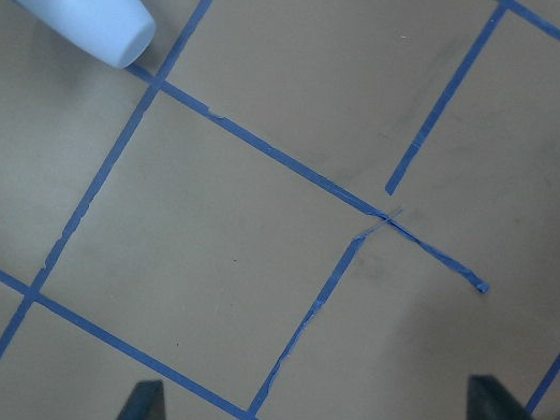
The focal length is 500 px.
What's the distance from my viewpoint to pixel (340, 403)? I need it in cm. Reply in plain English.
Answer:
Pixel (340, 403) has a depth from the camera of 49.4 centimetres.
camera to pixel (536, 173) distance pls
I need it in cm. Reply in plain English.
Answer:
Judging by eye, pixel (536, 173) is 48.6 centimetres from the camera.
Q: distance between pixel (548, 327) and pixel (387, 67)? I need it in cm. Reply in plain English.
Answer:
Pixel (548, 327) and pixel (387, 67) sit about 30.1 centimetres from each other.
